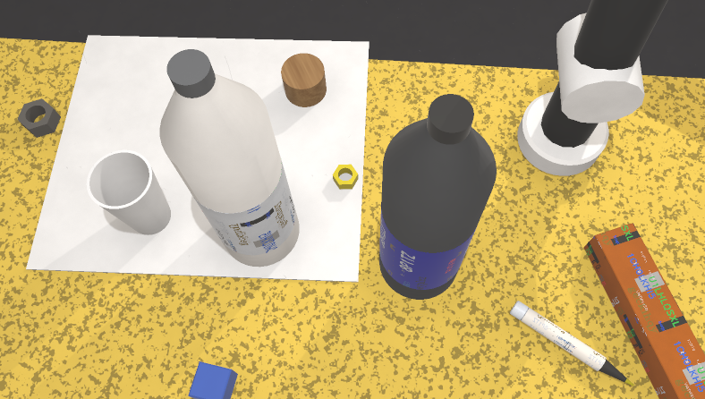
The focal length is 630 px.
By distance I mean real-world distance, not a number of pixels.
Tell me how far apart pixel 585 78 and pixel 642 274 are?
0.707 feet

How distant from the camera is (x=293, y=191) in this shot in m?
0.737

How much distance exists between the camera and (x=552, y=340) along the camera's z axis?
2.137ft

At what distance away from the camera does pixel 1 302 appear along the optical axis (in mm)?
694

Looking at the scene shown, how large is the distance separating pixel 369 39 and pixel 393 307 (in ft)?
4.133

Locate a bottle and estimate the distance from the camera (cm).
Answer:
(229, 160), 48.3 cm

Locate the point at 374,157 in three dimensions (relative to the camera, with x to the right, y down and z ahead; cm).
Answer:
(2.6, -5.1, 75.5)

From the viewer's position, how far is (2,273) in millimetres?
708

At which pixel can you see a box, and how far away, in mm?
(652, 320), 627 mm

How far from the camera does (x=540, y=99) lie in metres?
0.741

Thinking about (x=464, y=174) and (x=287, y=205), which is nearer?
(x=464, y=174)

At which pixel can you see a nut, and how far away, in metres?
[35, 112], 0.783 metres

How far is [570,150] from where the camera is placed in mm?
712

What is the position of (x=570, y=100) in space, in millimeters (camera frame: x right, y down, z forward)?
(210, -95, 607)

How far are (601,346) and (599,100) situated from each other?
0.256m

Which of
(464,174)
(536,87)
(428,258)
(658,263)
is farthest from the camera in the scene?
(536,87)

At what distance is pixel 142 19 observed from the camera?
6.082 feet

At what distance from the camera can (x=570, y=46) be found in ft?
2.009

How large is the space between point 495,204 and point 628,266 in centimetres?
15.6

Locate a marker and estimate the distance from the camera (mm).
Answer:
(566, 341), 644 mm

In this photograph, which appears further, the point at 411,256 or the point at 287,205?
the point at 287,205
